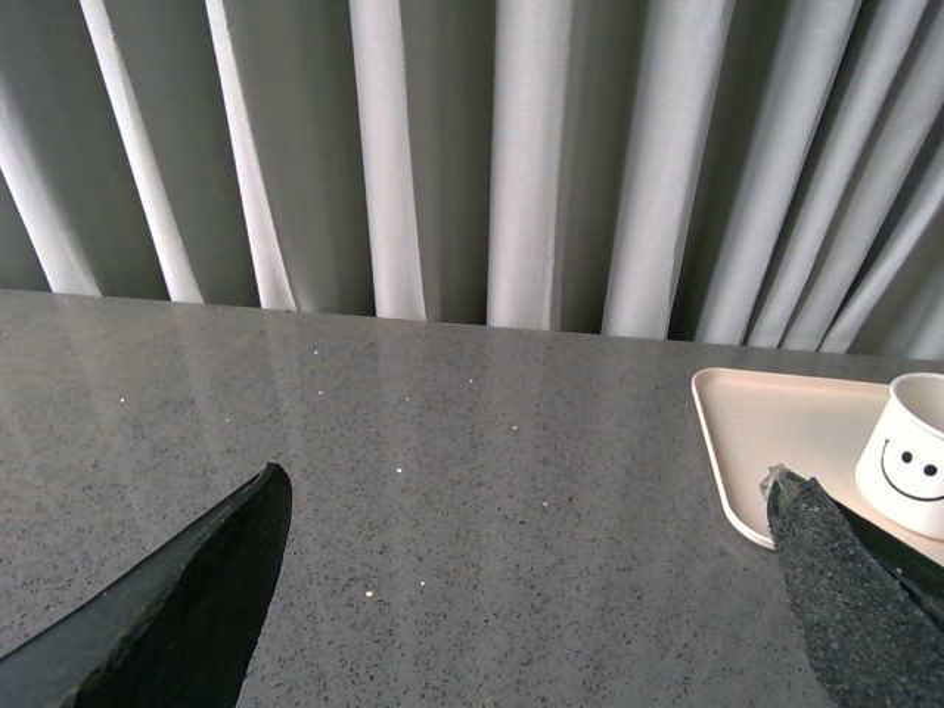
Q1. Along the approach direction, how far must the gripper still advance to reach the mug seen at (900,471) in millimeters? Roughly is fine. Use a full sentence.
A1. Along the tool axis, the mug seen at (900,471) sits beyond the tool tip by 237 millimetres.

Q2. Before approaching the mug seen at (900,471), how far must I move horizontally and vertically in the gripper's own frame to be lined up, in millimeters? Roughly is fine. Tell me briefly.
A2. It's 292 millimetres to the right and 200 millimetres down.

